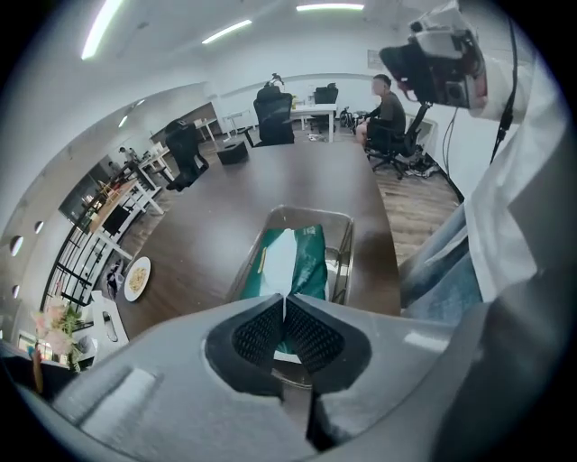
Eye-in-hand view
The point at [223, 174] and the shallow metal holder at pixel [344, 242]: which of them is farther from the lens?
The point at [223, 174]
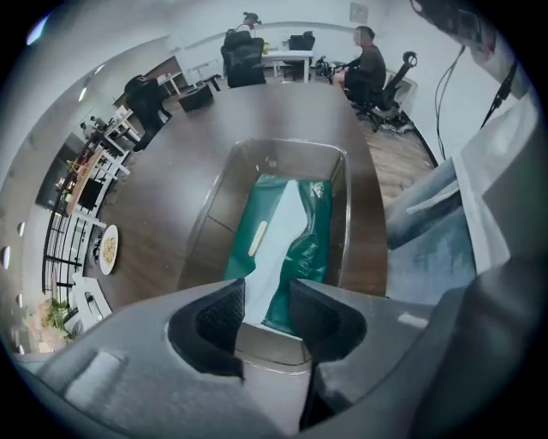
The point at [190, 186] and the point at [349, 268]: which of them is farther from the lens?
The point at [190, 186]
